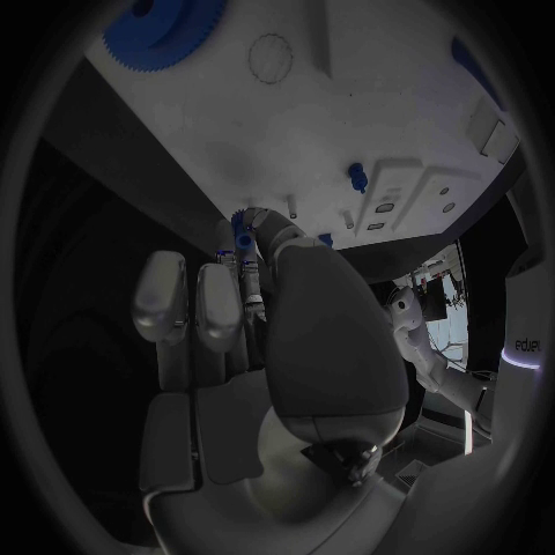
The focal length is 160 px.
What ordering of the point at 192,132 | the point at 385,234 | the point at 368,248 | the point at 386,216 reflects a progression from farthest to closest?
the point at 368,248
the point at 385,234
the point at 386,216
the point at 192,132

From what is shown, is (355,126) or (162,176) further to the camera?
(162,176)

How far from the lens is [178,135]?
0.261 feet

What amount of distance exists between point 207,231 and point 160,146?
0.406ft

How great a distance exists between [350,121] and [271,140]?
5.9cm

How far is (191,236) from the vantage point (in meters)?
0.21

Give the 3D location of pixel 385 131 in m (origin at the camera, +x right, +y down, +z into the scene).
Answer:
(0.086, -0.090, 0.080)

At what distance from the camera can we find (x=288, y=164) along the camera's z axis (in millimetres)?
116

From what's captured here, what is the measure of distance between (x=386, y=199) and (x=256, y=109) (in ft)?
0.50

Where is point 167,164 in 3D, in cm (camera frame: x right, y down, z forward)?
(-9.0, -7.6, 10.0)

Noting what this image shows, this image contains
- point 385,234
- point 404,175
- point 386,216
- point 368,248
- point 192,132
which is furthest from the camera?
point 368,248

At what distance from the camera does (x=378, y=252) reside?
0.983ft

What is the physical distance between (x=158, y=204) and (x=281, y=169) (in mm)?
136

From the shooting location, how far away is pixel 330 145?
99 millimetres

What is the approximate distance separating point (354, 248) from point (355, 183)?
0.18m

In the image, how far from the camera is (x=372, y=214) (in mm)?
164

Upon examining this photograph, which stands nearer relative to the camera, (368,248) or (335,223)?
(335,223)

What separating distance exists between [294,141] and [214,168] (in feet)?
0.21

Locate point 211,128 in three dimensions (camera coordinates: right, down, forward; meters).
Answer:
(-0.042, -0.080, 0.081)

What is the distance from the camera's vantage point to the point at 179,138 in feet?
0.27

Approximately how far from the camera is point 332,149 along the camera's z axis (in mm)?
103

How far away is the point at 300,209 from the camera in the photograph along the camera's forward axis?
0.17 metres

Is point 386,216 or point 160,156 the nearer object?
point 160,156
